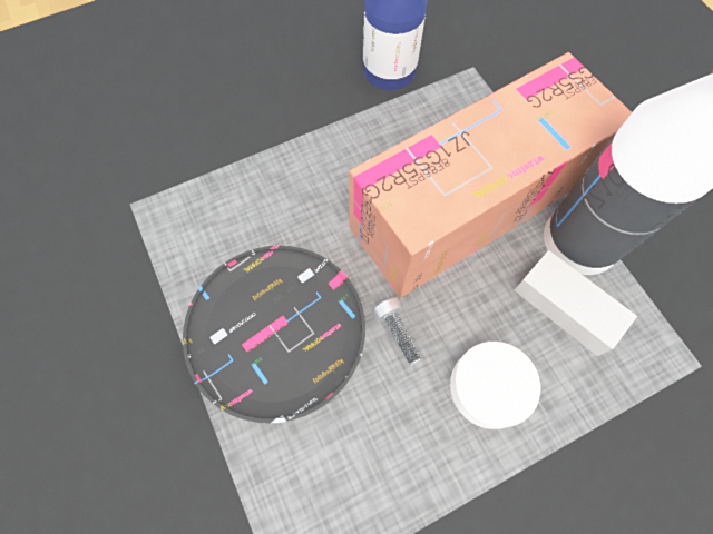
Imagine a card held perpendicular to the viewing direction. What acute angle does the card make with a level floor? Around 22°
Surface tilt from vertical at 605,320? Around 90°
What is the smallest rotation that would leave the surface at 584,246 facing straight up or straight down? Around 90°
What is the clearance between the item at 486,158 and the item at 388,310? Around 0.5 centimetres
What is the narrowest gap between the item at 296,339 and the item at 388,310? Around 0.7 centimetres
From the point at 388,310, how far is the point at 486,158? Around 13.2 centimetres
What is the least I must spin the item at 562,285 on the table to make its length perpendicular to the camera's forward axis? Around 43°
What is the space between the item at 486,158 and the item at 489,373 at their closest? Around 6.5 centimetres
